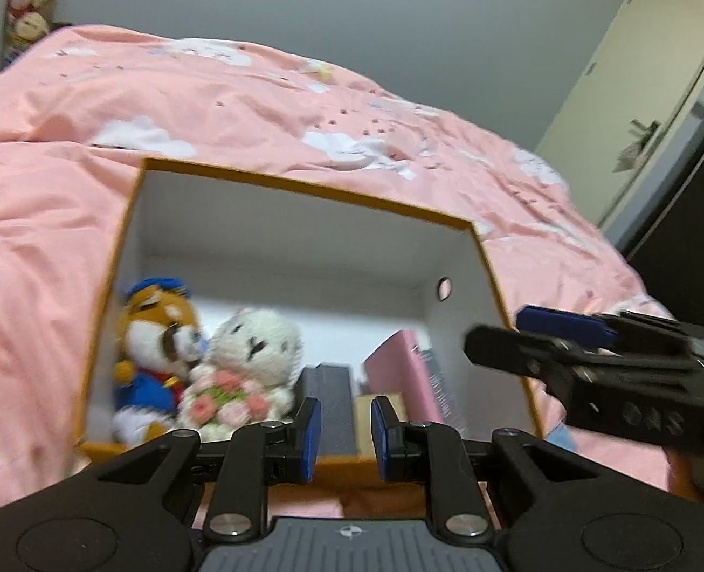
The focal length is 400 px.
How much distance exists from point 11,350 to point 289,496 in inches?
7.27

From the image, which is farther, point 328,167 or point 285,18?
point 285,18

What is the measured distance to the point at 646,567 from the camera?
37 millimetres

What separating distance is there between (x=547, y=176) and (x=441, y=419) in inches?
43.10

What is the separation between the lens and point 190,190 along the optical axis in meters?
0.28

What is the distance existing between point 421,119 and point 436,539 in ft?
3.74

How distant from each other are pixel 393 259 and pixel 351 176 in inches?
8.84

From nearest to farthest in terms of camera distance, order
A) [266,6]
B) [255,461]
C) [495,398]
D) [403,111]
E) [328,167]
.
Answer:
[255,461] → [495,398] → [328,167] → [403,111] → [266,6]

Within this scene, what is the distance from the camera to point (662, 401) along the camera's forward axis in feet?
0.27

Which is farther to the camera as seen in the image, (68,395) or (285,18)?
(285,18)

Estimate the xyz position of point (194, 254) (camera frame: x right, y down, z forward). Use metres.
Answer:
(-0.136, -0.029, 0.332)

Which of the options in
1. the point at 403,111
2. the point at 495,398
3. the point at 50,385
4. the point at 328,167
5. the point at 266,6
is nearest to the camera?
the point at 50,385

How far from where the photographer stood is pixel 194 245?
0.32 metres

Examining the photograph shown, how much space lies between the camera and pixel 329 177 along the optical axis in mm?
530

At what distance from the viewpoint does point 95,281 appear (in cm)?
26.0

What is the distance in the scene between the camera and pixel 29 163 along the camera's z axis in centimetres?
29.1

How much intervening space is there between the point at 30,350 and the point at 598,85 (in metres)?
2.70

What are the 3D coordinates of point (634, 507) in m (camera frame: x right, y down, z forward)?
(0.052, 0.039, 0.052)

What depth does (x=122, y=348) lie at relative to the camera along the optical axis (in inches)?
8.71

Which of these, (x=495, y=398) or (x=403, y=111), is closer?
(x=495, y=398)

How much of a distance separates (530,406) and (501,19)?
6.886 ft

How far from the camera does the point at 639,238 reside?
176.5cm

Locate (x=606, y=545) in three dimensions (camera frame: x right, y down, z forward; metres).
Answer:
(0.041, 0.040, 0.044)
